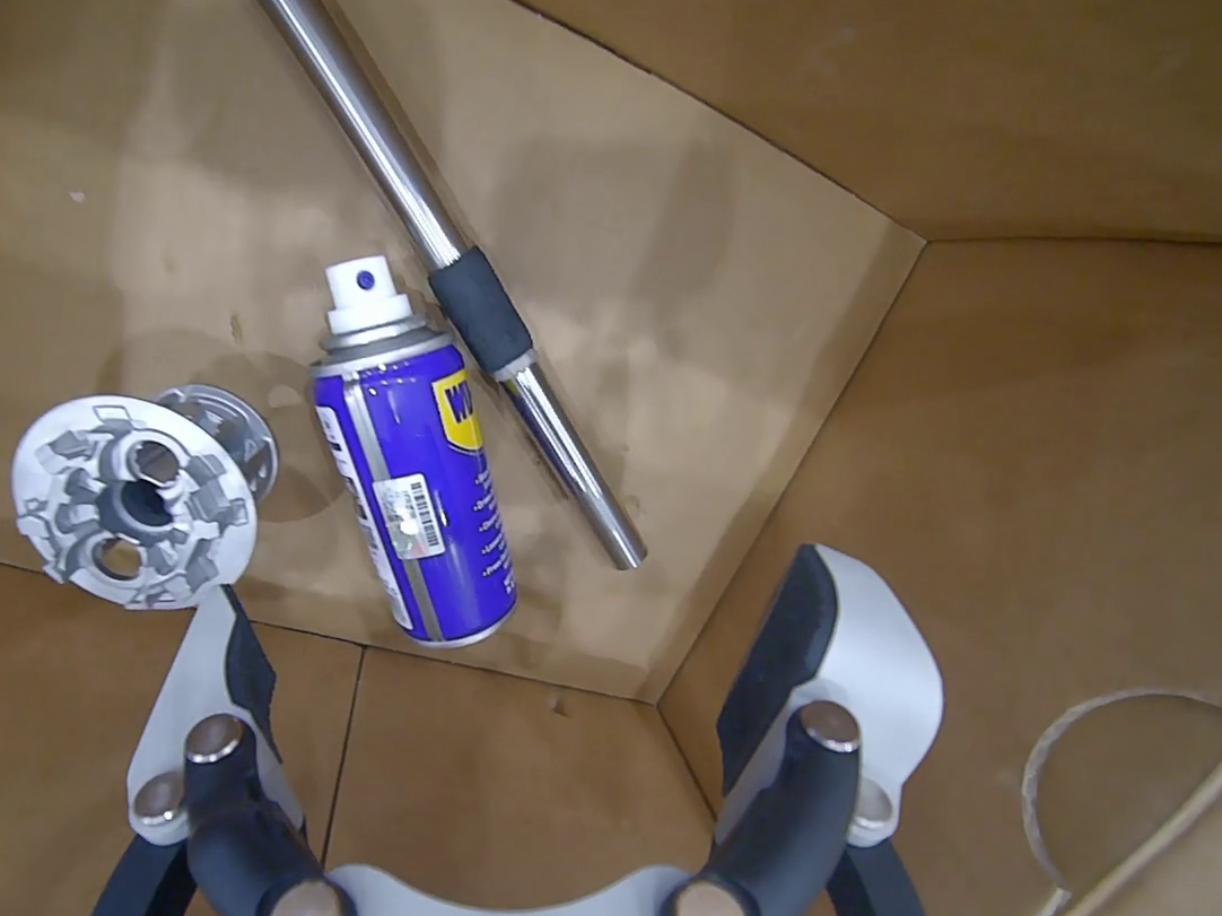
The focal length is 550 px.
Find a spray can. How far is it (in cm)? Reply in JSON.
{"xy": [417, 485], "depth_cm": 16.1}
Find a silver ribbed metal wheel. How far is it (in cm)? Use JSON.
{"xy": [132, 497], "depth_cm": 13.7}
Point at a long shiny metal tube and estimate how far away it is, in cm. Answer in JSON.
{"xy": [372, 122], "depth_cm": 14.1}
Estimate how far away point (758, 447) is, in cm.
21.7
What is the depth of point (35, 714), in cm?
14.9
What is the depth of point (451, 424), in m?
0.16
